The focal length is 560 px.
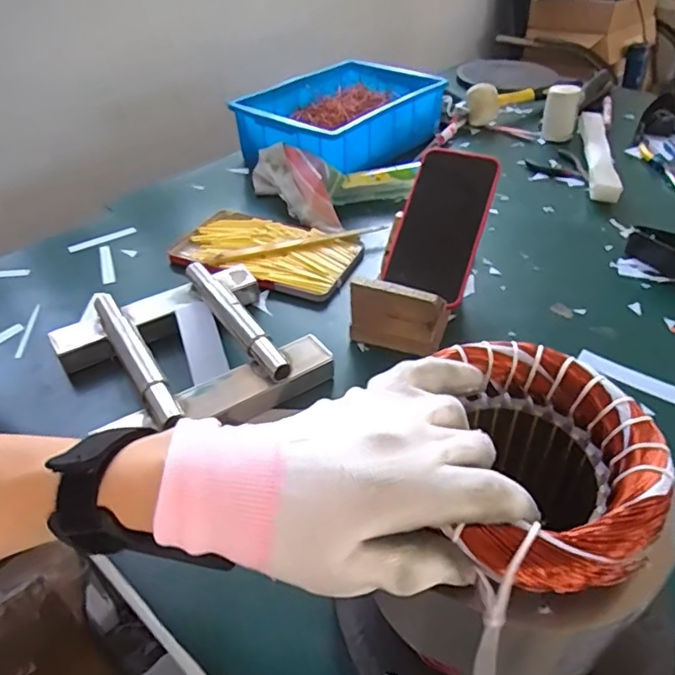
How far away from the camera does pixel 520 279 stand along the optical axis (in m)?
0.60

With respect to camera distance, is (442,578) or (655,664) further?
(655,664)

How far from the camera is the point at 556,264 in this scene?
622mm

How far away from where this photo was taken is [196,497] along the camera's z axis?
22.2 centimetres

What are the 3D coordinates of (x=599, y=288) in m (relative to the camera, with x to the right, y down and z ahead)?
(0.275, -0.052, 0.584)

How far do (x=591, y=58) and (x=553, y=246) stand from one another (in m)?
1.28

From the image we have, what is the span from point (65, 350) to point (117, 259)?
192mm

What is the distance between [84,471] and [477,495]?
15.9 cm

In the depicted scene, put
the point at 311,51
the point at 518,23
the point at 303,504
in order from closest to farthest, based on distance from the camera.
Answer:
1. the point at 303,504
2. the point at 311,51
3. the point at 518,23

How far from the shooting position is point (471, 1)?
1.72m

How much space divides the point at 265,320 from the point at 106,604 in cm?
77.6

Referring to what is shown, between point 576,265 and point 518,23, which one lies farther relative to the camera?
point 518,23

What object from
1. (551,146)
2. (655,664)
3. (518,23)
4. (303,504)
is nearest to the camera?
(303,504)

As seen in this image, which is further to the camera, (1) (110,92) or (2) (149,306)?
(1) (110,92)

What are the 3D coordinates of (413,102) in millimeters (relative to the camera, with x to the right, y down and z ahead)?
(110, -341, 805)

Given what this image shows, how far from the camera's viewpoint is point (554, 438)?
0.31 metres

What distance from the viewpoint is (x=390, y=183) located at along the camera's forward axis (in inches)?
28.52

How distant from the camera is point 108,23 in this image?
1153mm

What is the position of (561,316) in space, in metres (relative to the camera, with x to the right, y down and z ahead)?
(0.220, -0.021, 0.547)

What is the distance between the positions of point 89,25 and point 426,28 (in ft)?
3.43

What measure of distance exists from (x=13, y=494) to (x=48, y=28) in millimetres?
1048

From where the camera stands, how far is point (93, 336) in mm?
495

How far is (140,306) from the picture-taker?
1.749ft
